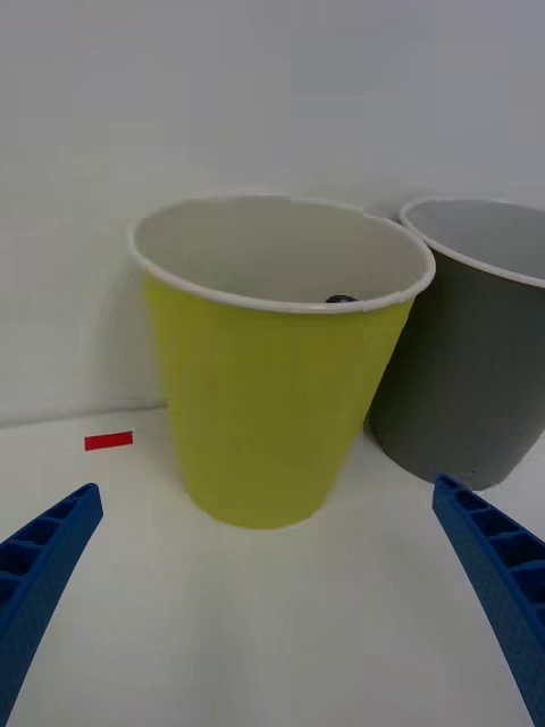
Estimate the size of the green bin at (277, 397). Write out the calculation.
Physical span: about 25.8 cm
Edges: (268, 196), (333, 484)
Span in pixels = sqrt((333 - 268)^2 + (484 - 196)^2) = 295 px
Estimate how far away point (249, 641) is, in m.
0.313
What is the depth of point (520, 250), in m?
0.444
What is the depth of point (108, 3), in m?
0.279
